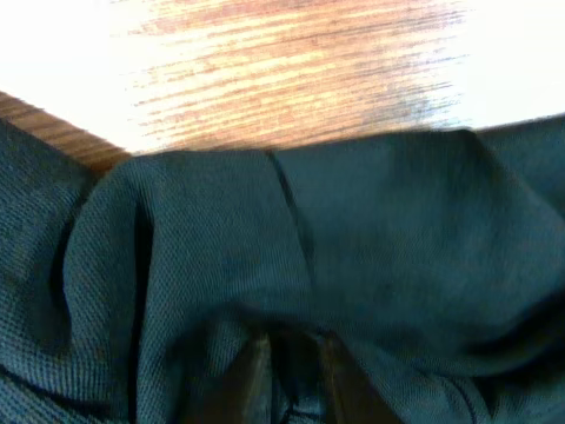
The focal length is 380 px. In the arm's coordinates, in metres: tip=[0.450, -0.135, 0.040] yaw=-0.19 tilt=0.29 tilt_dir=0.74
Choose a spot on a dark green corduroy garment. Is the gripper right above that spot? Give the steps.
Dark green corduroy garment: at (464, 249)
Going straight down, the gripper lands at: (281, 301)
Offset right in the picture ~ 0.066 m
Offset up in the picture ~ 0.013 m
Picture right, in the arm's axes = (cos(yaw), sin(yaw)) = (cos(-0.19), sin(-0.19)) = (0.982, -0.189)
Picture up, in the arm's axes = (-sin(yaw), cos(yaw)) = (0.189, 0.982)
Move = offset right * picture right + offset up * picture up = 0.066 * (0.982, -0.189) + 0.013 * (0.189, 0.982) = (0.067, 0.000) m
Target = tip + move = (0.450, -0.135) + (0.067, 0.000) = (0.517, -0.135) m
Distance to move = sqrt(0.067**2 + 0.000**2) = 0.067 m
Lined up (within 0.02 m)? 0.067 >= 0.02, so no
